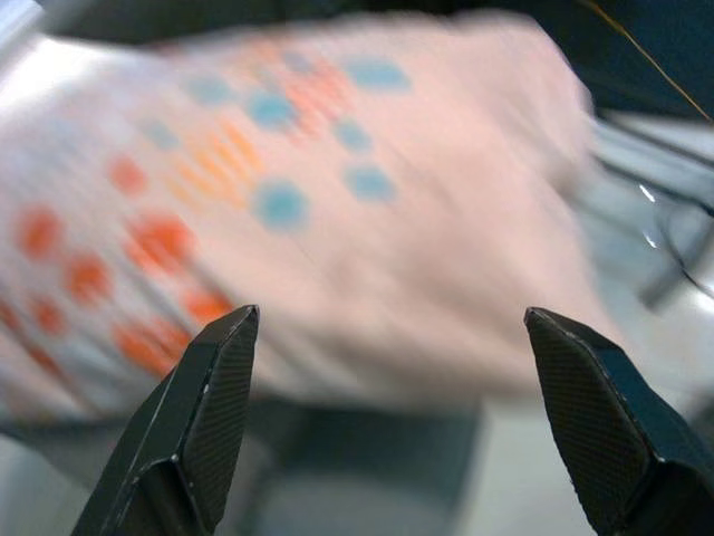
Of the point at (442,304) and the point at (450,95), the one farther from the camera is the point at (450,95).
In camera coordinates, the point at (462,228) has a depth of 20.9 cm.
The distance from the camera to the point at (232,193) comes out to 21.7 cm.
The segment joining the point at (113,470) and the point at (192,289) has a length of 15.7 cm.
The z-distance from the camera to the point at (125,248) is 22.9 cm.
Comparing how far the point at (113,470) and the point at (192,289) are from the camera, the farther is the point at (192,289).
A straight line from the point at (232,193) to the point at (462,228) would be 11.0 cm long.
